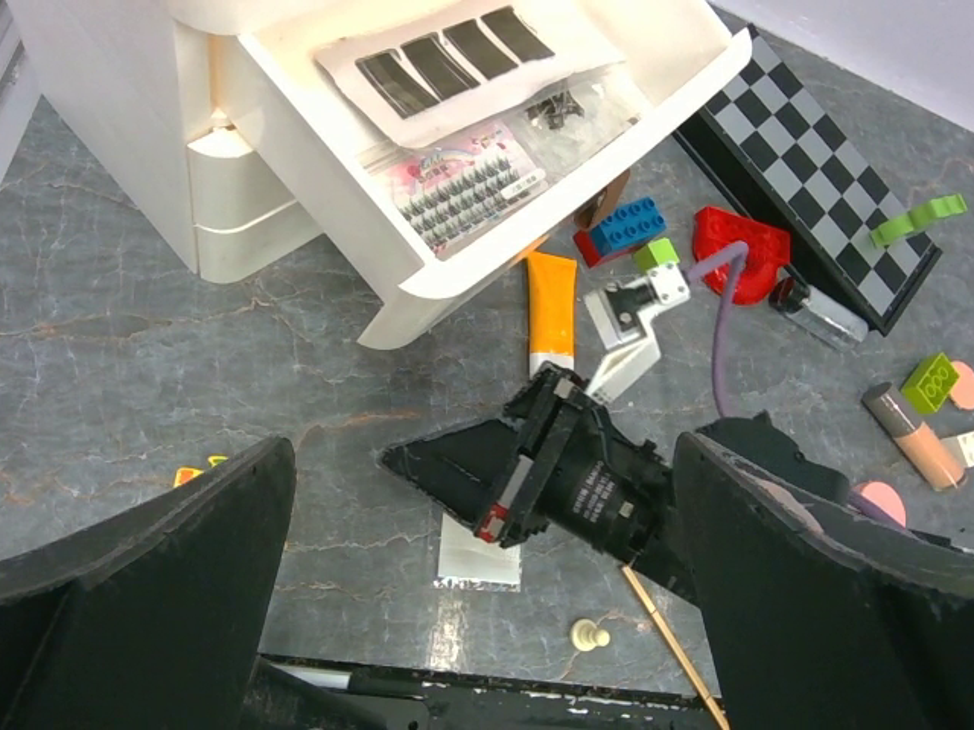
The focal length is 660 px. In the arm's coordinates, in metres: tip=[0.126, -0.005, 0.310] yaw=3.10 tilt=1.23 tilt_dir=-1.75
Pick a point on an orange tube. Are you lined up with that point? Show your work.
Orange tube: pixel (553, 269)
Where the gripper would land if lowered vertically: (318, 539)
Error right in the image: about 0.167 m
Error up in the image: about 0.212 m
Image right, in the arm's axes = (cos(yaw), sin(yaw)) = (cos(3.10), sin(3.10)) = (-0.999, 0.042)
Image up, in the arm's axes = (-sin(yaw), cos(yaw)) = (-0.042, -0.999)
Move = error right * image right + error up * image up = 0.167 * (-0.999, 0.042) + 0.212 * (-0.042, -0.999) = (-0.176, -0.205) m
Target = tip + move = (0.126, -0.005) + (-0.176, -0.205) = (-0.050, -0.210) m
Length of the move = sqrt((-0.176)^2 + (-0.205)^2) = 0.270 m
Lined up (within 0.02 m)? 0.270 >= 0.02, so no
